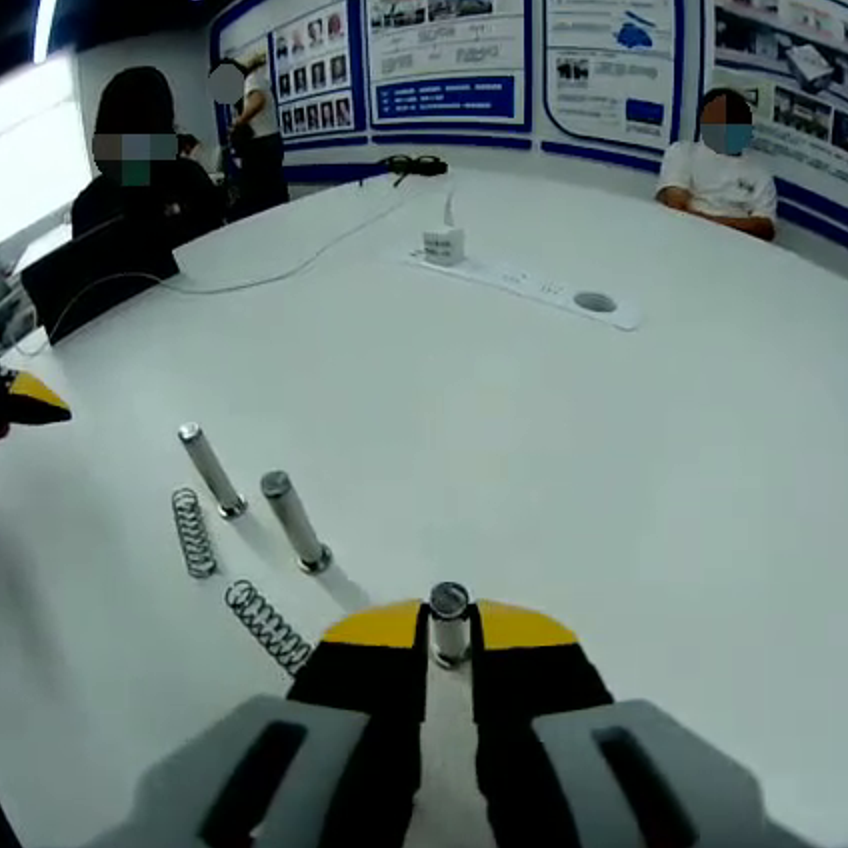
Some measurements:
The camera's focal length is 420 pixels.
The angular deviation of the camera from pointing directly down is 47°.
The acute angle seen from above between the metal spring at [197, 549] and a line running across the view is 57°.
